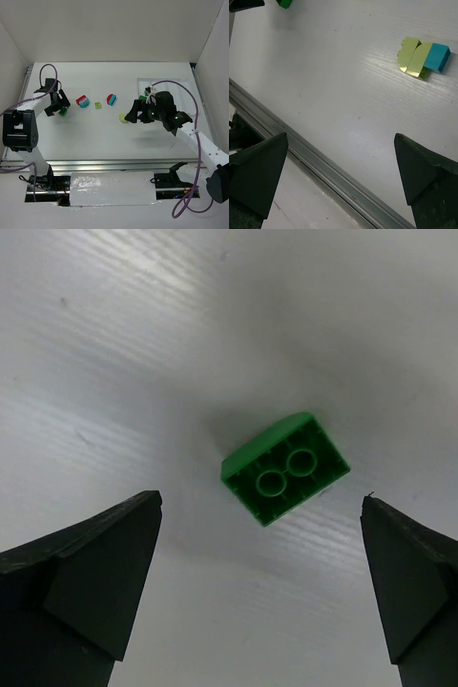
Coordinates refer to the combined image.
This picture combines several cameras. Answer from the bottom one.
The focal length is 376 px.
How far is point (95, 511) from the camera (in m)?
0.184
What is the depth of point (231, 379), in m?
0.164
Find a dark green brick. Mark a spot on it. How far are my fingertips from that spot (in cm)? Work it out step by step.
Where the fingertips would meet: at (258, 503), depth ≈ 14.9 cm
Dark green brick: at (284, 468), depth ≈ 16.1 cm
Forward = object depth - fingertip depth = 16.1 - 14.9 = 1.2 cm
Right of the fingertips ≈ 1.1 cm
Down from the fingertips ≈ -1.4 cm
Straight-line distance = √(forward² + right² + down²) = √(1.2² + 1.1² + (-1.4)²) = 2.1 cm
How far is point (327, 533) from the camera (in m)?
0.203
